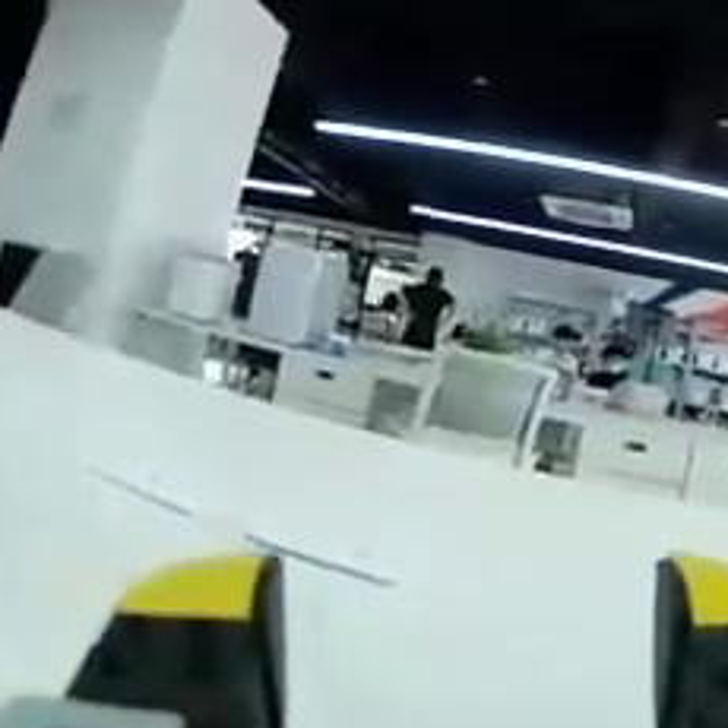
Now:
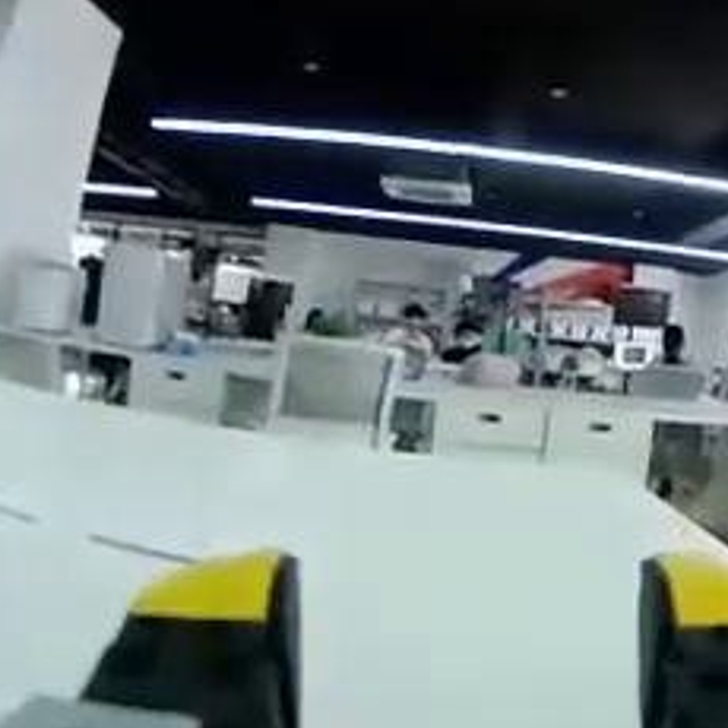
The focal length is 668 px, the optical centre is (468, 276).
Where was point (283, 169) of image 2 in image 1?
[444, 180]
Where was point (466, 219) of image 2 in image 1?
[624, 244]
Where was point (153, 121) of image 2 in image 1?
[317, 124]
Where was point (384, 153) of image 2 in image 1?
[546, 171]
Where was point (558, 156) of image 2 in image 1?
[720, 187]
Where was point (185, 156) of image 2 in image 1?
[346, 160]
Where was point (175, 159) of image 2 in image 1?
[337, 162]
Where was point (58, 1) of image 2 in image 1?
[225, 0]
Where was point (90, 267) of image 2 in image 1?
[245, 261]
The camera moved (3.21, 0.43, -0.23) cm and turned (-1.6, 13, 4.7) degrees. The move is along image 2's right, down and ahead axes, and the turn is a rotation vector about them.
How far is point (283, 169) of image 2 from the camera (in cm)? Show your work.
Same point in image 1: (444, 180)
Lens distortion: small
With the camera's turn undone = (444, 180) rotated by (1.6, -13, -4.7) degrees = (279, 166)
Shift in x = 279 - 283 = -4 px, too small to triangulate
Depth by eye ≈ 478.7 cm
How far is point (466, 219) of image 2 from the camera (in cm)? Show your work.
Same point in image 1: (624, 244)
Lens distortion: small
With the camera's turn undone = (624, 244) rotated by (1.6, -13, -4.7) degrees = (466, 220)
Shift in y = 220 - 219 = 1 px, too small to triangulate
Depth by eye ≈ 483.8 cm
